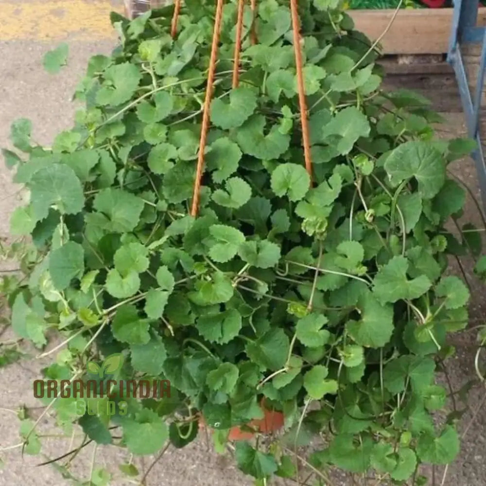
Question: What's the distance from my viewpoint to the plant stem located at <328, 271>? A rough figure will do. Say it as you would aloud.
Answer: five feet

